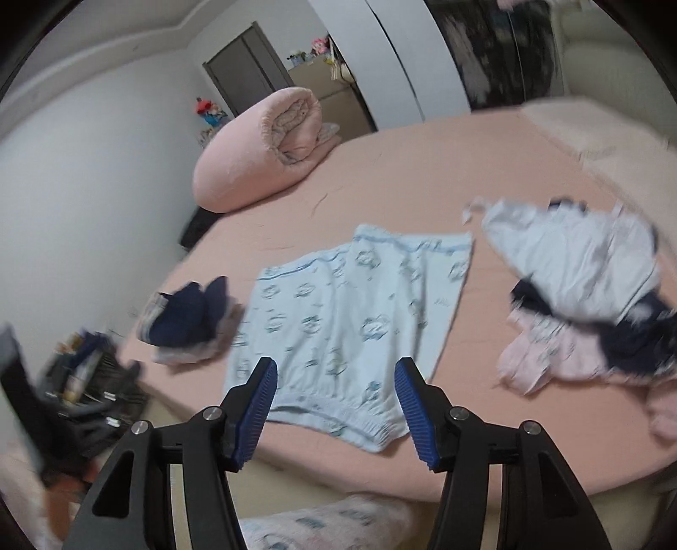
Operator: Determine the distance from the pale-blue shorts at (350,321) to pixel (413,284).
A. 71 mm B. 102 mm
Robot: B.
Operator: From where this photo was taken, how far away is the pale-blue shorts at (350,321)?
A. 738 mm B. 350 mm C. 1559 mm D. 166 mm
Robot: B.
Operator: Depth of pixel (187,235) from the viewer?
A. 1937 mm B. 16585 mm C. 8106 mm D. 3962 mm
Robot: A.
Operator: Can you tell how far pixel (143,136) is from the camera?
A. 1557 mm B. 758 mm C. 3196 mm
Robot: A.
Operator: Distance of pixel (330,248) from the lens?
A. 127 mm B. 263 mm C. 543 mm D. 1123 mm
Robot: C.
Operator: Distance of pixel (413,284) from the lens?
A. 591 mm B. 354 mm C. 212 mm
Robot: B.
